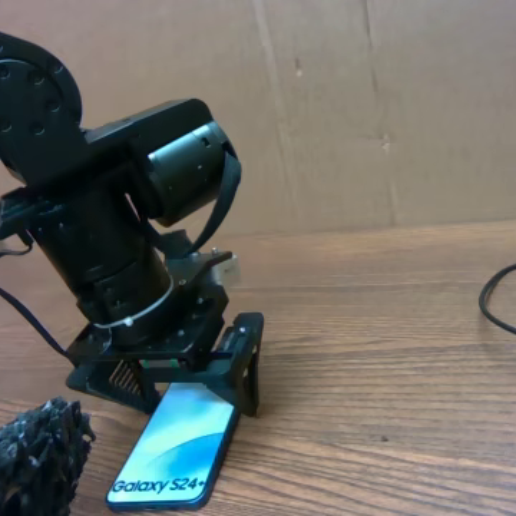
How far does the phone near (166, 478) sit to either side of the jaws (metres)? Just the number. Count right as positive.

-0.104

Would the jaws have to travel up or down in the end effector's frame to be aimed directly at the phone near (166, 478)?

down

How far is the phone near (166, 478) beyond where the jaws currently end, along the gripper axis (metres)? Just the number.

0.153

